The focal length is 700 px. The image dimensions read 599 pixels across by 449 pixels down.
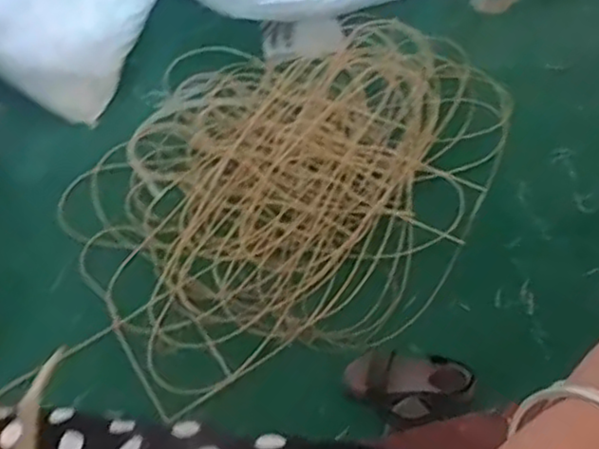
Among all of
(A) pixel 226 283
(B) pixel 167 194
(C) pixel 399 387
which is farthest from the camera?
(B) pixel 167 194

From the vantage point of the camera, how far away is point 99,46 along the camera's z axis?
5.837 ft

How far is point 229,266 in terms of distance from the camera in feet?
4.781

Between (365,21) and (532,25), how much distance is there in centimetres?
53.8

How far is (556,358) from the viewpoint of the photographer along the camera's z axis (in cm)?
135.2

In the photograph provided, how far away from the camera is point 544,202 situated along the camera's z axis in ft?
4.942

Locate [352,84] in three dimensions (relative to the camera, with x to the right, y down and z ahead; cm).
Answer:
(12.9, -33.9, 168.8)

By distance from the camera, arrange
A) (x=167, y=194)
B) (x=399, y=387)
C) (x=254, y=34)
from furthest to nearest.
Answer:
(x=254, y=34) → (x=167, y=194) → (x=399, y=387)

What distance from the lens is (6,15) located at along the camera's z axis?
1.785 meters

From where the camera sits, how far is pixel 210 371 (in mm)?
1368

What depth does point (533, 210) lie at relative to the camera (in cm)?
149.8

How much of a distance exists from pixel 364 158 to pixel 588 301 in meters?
0.564

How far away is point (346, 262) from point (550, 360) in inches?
17.33

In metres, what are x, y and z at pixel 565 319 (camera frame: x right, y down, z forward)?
(0.551, 0.197, 1.446)

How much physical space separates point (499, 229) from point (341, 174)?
0.360 m

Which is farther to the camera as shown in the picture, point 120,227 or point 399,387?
point 120,227

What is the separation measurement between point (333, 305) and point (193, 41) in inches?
36.72

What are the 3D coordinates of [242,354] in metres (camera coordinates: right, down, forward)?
(-0.112, 0.255, 1.380)

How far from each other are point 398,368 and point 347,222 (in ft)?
1.084

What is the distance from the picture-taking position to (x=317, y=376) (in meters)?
1.366

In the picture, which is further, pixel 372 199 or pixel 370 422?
pixel 372 199

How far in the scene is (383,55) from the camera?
1.732 meters
